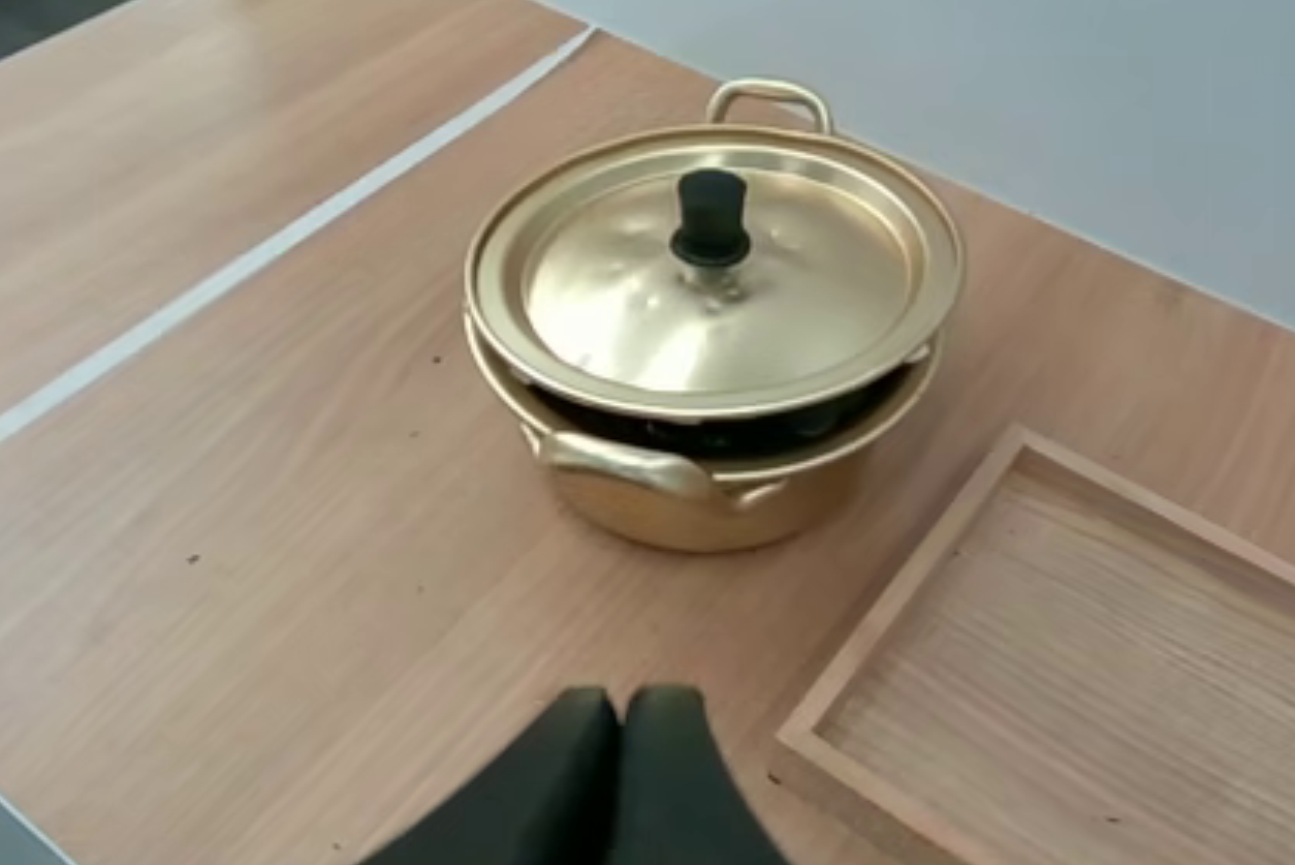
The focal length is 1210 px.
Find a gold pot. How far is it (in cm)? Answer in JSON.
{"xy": [711, 308], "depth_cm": 40.1}
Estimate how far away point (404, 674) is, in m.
0.391
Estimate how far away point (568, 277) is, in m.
0.414
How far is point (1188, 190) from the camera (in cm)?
52.0
